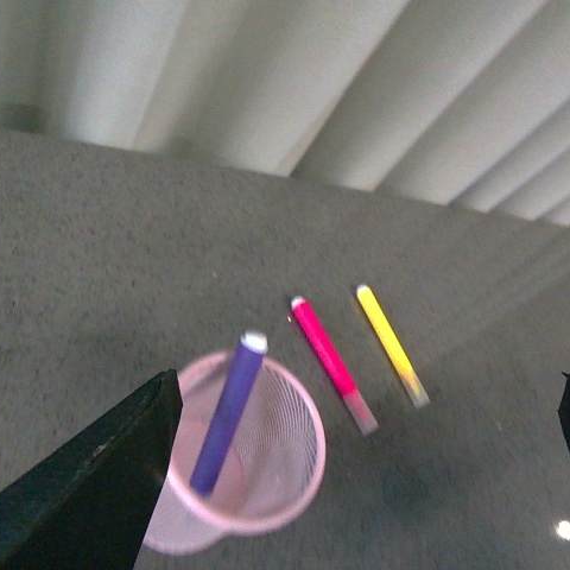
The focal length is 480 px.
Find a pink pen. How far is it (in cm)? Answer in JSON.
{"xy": [330, 360], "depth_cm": 41.9}
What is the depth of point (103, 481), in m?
0.071
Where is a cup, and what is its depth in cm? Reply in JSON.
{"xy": [241, 475], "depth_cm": 31.5}
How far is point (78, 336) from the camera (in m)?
0.317
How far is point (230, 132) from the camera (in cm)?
48.8
